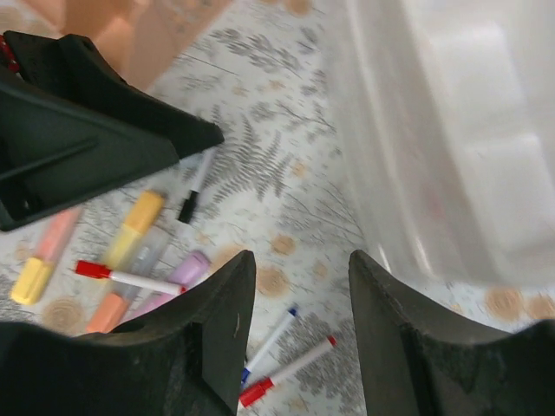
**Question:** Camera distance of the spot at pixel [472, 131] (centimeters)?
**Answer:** Roughly 17.9 centimeters

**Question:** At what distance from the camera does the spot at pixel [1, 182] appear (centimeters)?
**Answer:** Roughly 17.5 centimeters

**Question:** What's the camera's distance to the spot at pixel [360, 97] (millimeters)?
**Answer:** Roughly 329 millimeters

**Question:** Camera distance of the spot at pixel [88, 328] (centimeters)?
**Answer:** Roughly 36.2 centimeters

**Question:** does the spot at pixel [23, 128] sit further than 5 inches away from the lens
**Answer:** Yes

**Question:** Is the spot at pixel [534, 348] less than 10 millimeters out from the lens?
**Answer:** No

